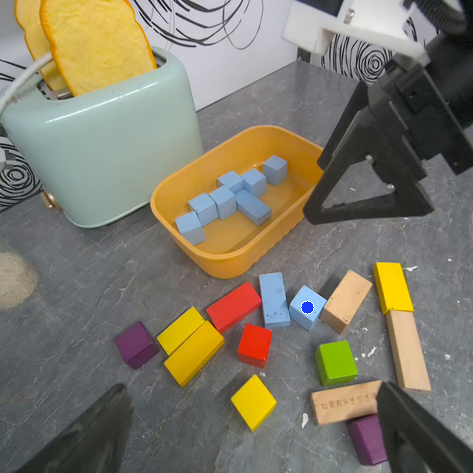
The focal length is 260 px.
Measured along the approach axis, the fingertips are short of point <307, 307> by 16.2 cm.
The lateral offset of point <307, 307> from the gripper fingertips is 5.8 cm right.
